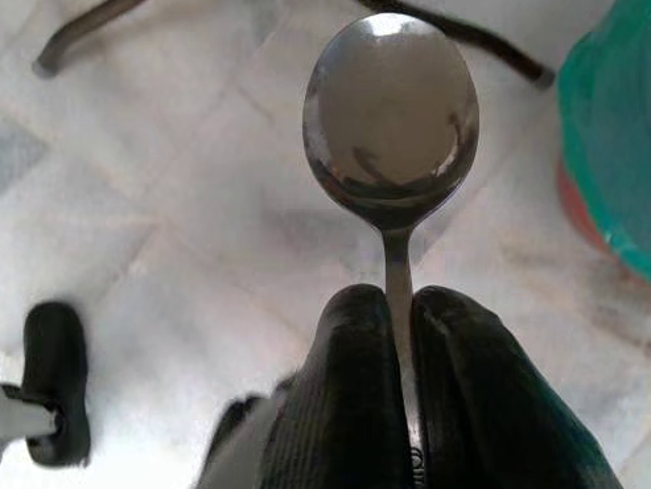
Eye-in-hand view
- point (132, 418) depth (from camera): 63 cm
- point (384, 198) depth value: 12 cm
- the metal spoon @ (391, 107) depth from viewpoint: 12 cm
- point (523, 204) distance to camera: 65 cm
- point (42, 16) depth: 70 cm
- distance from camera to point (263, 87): 67 cm
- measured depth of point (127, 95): 68 cm
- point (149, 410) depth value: 63 cm
